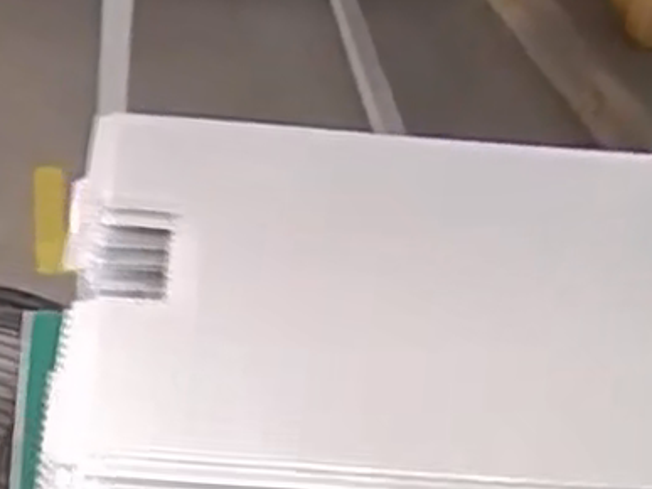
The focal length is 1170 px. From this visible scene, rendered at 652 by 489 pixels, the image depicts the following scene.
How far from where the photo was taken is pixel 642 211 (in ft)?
2.04

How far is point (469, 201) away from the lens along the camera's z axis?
0.62 metres

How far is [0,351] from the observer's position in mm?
1024

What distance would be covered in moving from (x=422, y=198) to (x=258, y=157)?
0.09 m

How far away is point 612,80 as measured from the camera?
233.0cm

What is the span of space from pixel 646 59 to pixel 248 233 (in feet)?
5.88

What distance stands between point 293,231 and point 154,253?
0.310ft

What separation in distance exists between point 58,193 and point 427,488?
4.900 feet

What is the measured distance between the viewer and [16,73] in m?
1.87

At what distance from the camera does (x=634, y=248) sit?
61.1 centimetres

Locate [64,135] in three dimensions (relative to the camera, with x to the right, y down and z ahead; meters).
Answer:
(-0.419, -0.175, 1.857)

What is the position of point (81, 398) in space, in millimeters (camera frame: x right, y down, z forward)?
(-111, 70, 523)

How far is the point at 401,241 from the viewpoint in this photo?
24.23 inches

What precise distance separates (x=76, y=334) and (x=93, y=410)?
48 millimetres

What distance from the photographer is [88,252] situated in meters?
0.55

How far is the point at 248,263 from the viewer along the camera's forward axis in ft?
2.05

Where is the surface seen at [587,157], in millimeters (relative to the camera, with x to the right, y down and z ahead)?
(139, -46, 644)
